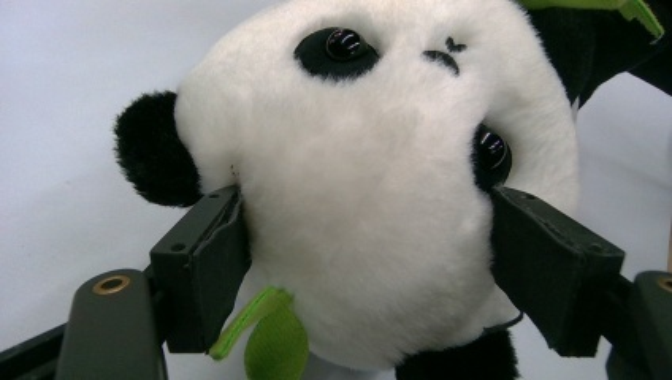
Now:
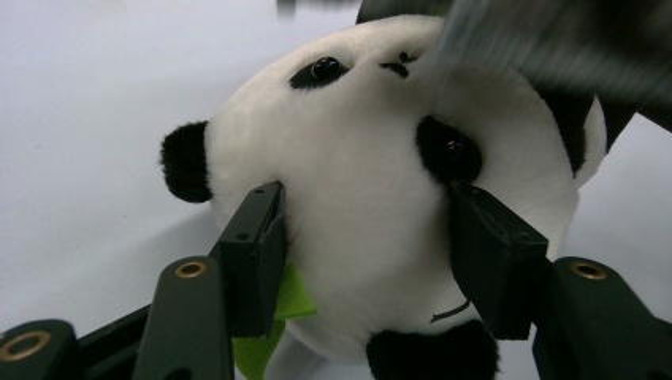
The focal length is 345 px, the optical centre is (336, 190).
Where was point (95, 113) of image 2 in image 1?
[31, 80]
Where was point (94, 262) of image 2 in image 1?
[32, 226]
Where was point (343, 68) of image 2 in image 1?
moved
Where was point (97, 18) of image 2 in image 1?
out of view
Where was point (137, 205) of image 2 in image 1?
[80, 168]
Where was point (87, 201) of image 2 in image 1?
[24, 167]
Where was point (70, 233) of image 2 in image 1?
[4, 199]
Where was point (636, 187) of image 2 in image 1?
[609, 132]
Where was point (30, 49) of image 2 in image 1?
out of view
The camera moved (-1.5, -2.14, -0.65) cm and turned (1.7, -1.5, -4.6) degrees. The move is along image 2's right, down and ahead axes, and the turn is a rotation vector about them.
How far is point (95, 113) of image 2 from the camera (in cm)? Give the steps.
In image 1: (31, 80)
Lens distortion: small
Corrected for the turn = (31, 80) rotated by (-1.7, 1.5, 4.6) degrees = (59, 71)
Shift in y = 71 - 113 = -42 px
Pixels from centre = 71 - 190 = -119 px
Depth = (focal length * move down - pixels from centre * move ahead) / shift = (345 * (-2.14) - (-119) * (-0.65)) / (-42) = (-738.3 - 77.35) / (-42) = -815.65 / (-42) = 19.4 cm
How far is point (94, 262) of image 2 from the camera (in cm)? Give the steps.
In image 1: (32, 226)
Lens distortion: small
Corrected for the turn = (32, 226) rotated by (-1.7, 1.5, 4.6) degrees = (45, 212)
Shift in y = 212 - 262 = -50 px
Pixels from centre = 212 - 190 = 22 px
Depth = (focal length * move down - pixels from centre * move ahead) / shift = (345 * (-2.14) - 22 * (-0.65)) / (-50) = (-738.3 - (-14.3)) / (-50) = -724 / (-50) = 14.5 cm
